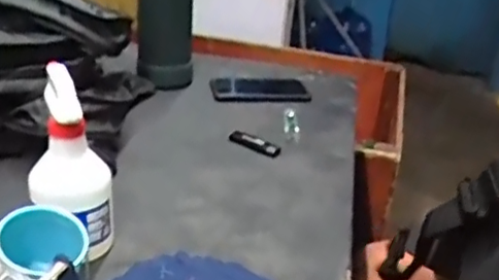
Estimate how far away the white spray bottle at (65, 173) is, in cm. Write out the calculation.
Opposite edges: (52, 61), (92, 260)
Real size ≈ 20.2 cm
Size in pixels = √((92 − 52)² + (260 − 61)²) = 203 px
Focal length ≈ 620 px
Distance = focal length × real size ÷ size in pixels = 620 × 20.2 ÷ 203 = 61.7 cm
